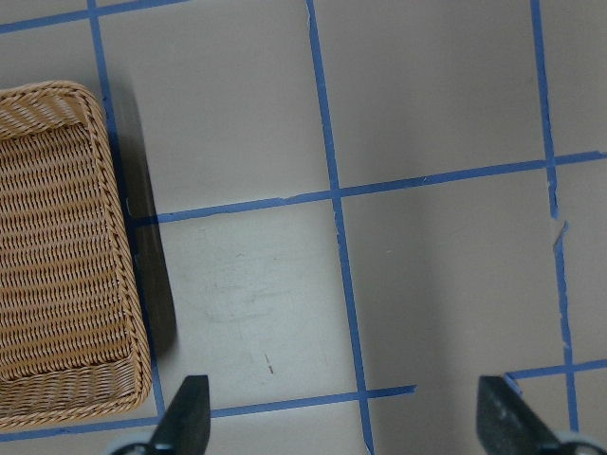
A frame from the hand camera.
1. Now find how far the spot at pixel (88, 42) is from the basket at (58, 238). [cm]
22.3
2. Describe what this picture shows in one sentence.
A brown woven basket sits at the left on a grey surface marked with a grid of blue lines, with two dark gripper fingers at the bottom edge.
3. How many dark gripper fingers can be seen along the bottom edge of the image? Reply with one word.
Two
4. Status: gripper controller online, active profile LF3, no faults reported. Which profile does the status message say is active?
The active profile is LF3.
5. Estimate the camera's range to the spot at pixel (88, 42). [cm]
48.9
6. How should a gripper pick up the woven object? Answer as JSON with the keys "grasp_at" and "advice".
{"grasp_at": "the raised rim", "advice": "Pinch the rim with one finger inside and one outside, grip gently so the weave isn't crushed, and lift slowly while keeping it level."}
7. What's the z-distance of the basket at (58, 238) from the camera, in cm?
49.5
